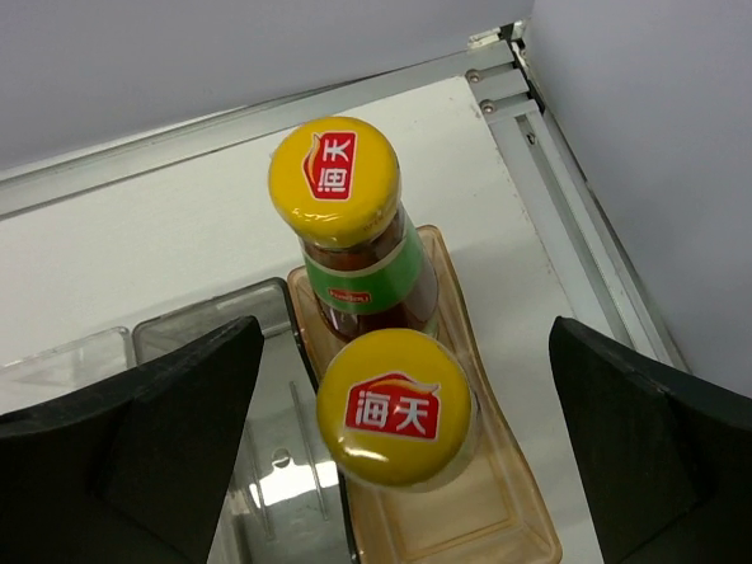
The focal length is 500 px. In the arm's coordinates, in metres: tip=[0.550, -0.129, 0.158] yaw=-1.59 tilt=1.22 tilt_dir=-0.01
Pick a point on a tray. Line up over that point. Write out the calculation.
Tray: at (487, 518)
Where the gripper would land: (417, 387)
Gap right in the picture ≈ 0.036 m
Gap up in the picture ≈ -0.068 m
Picture right, in the arm's axes = (cos(yaw), sin(yaw)) = (cos(-1.59), sin(-1.59)) = (-0.019, -1.000)
Picture up, in the arm's axes = (-sin(yaw), cos(yaw)) = (1.000, -0.019)
Move = gap right * picture right + gap up * picture up = 0.036 * (-0.019, -1.000) + (-0.068) * (1.000, -0.019) = (-0.069, -0.035) m
Target = tip + move = (0.550, -0.129) + (-0.069, -0.035) = (0.481, -0.164) m
Length of the move = sqrt((-0.069)^2 + (-0.035)^2) = 0.077 m
Already lined up (within 0.02 m)? 0.077 >= 0.02, so no
